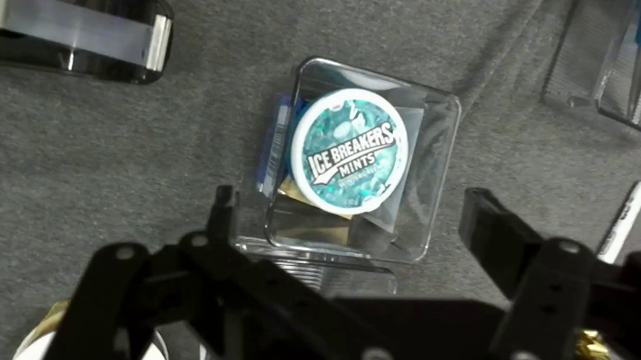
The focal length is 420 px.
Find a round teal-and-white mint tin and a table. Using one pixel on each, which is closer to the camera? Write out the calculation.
Round teal-and-white mint tin: at (350, 151), depth ≈ 23.5 cm
Table: at (82, 138), depth ≈ 25.9 cm
Depths: 23.5 < 25.9
Closer: round teal-and-white mint tin
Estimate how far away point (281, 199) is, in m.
0.28
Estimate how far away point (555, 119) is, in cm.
34.0
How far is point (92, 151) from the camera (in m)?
0.26
